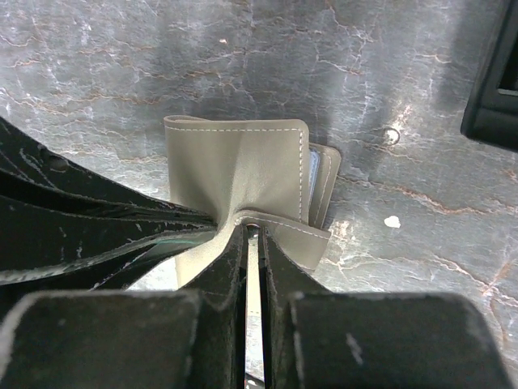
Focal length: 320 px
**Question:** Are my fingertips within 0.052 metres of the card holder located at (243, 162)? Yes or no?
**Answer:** Yes

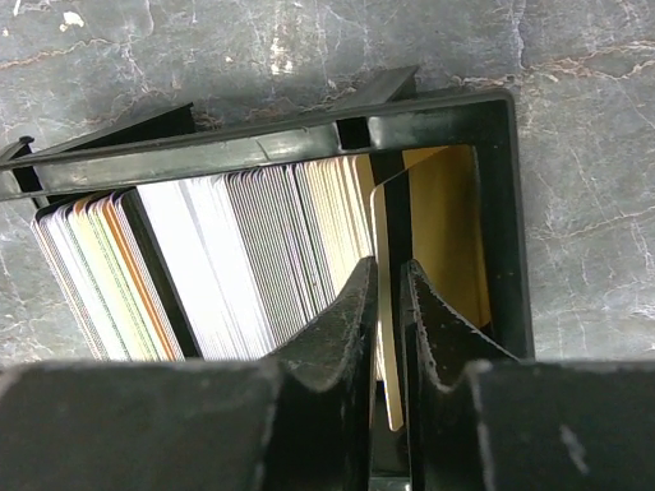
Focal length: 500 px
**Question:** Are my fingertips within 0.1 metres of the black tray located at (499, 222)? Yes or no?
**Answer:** Yes

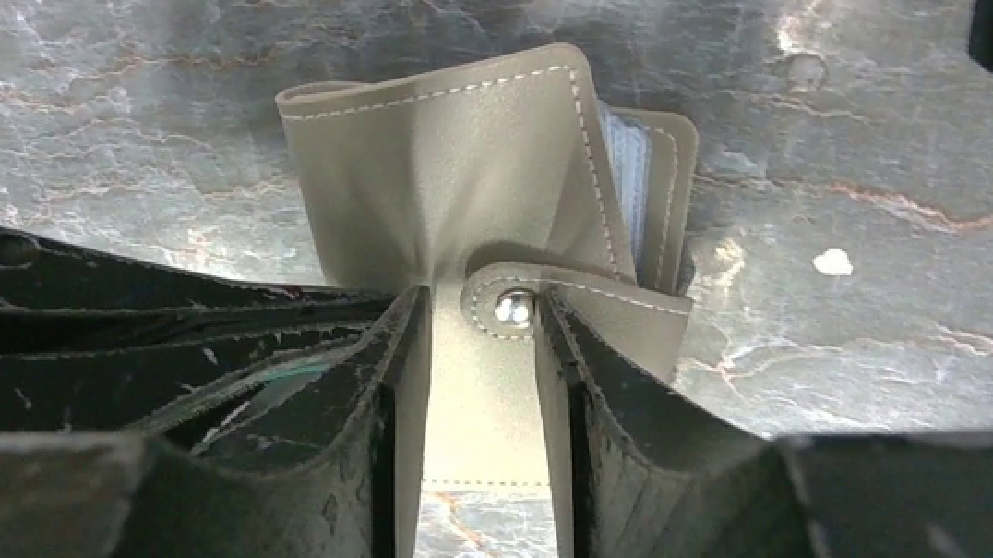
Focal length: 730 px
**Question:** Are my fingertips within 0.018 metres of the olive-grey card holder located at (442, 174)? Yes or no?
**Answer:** No

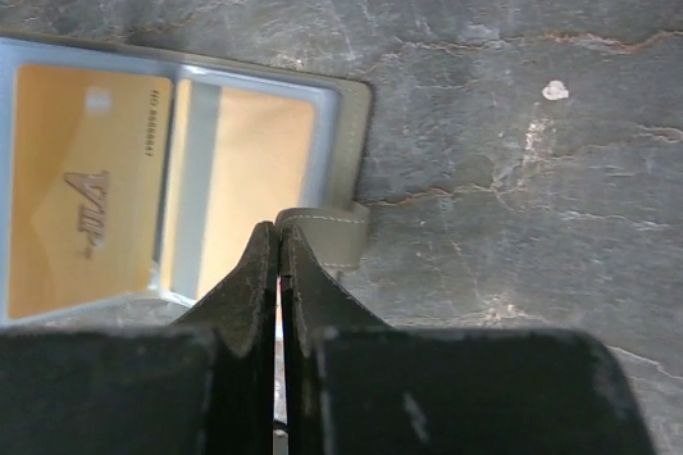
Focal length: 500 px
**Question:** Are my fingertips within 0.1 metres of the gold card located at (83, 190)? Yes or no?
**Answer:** Yes

